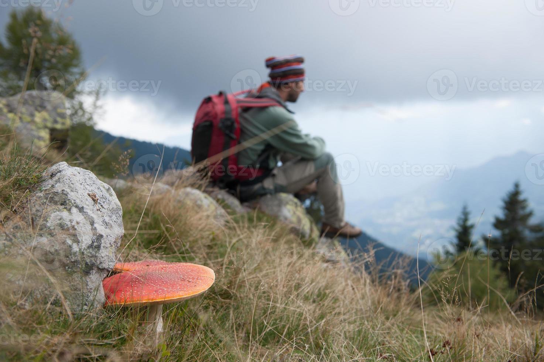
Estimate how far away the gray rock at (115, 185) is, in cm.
354.5
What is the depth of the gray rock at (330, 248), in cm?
354.1
